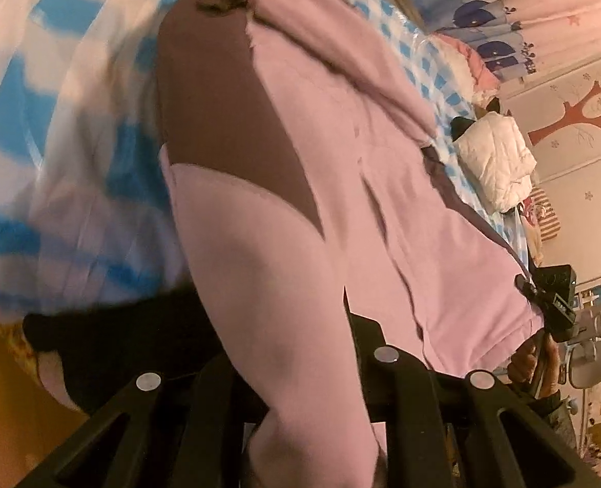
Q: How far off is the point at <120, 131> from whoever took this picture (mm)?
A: approximately 179 mm
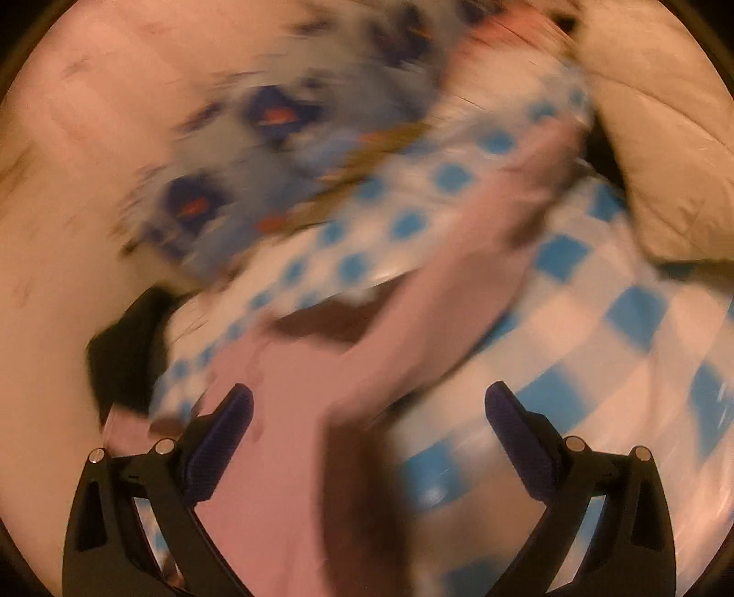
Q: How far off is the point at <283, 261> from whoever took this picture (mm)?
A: approximately 585 mm
